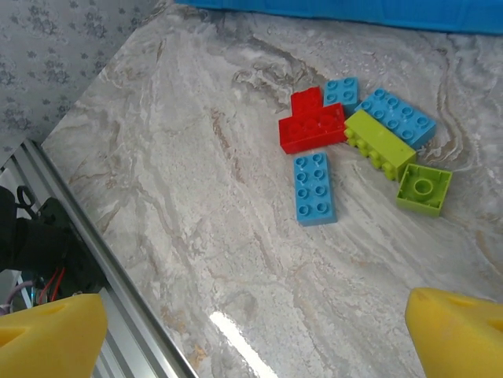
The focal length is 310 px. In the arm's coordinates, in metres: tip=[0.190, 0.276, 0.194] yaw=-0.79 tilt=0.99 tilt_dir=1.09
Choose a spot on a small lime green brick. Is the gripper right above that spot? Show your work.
Small lime green brick: pixel (423, 184)
Spot straight below the gripper: (353, 329)
Gap right in the image ≈ 0.073 m
Gap up in the image ≈ 0.101 m
Image right, in the arm's axes = (cos(yaw), sin(yaw)) = (cos(-0.79), sin(-0.79)) = (0.704, -0.710)
Image up, in the arm's axes = (-sin(yaw), cos(yaw)) = (0.710, 0.704)
Move = gap right × image right + gap up × image up = 0.073 × (0.704, -0.710) + 0.101 × (0.710, 0.704) = (0.123, 0.019) m
New position = tip + move = (0.190, 0.276) + (0.123, 0.019) = (0.313, 0.295) m
Distance to move = √(0.123² + 0.019²) = 0.124 m
Lined up (within 0.02 m)? 0.124 ≥ 0.02, so no
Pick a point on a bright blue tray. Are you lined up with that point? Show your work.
Bright blue tray: pixel (461, 16)
Spot straight below the gripper: (353, 329)
Gap right in the image ≈ 0.135 m
Gap up in the image ≈ 0.234 m
Image right, in the arm's axes = (cos(yaw), sin(yaw)) = (cos(-0.79), sin(-0.79)) = (0.704, -0.710)
Image up, in the arm's axes = (-sin(yaw), cos(yaw)) = (0.710, 0.704)
Move = gap right × image right + gap up × image up = 0.135 × (0.704, -0.710) + 0.234 × (0.710, 0.704) = (0.261, 0.069) m
New position = tip + move = (0.190, 0.276) + (0.261, 0.069) = (0.451, 0.345) m
Distance to move = √(0.261² + 0.069²) = 0.270 m
Lined up (within 0.02 m)? 0.270 ≥ 0.02, so no
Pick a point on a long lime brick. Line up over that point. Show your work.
Long lime brick: pixel (390, 153)
Spot straight below the gripper: (353, 329)
Gap right in the image ≈ 0.055 m
Gap up in the image ≈ 0.125 m
Image right, in the arm's axes = (cos(yaw), sin(yaw)) = (cos(-0.79), sin(-0.79)) = (0.704, -0.710)
Image up, in the arm's axes = (-sin(yaw), cos(yaw)) = (0.710, 0.704)
Move = gap right × image right + gap up × image up = 0.055 × (0.704, -0.710) + 0.125 × (0.710, 0.704) = (0.127, 0.049) m
New position = tip + move = (0.190, 0.276) + (0.127, 0.049) = (0.317, 0.325) m
Distance to move = √(0.127² + 0.049²) = 0.136 m
Lined up already (within 0.02 m)? 0.136 ≥ 0.02, so no
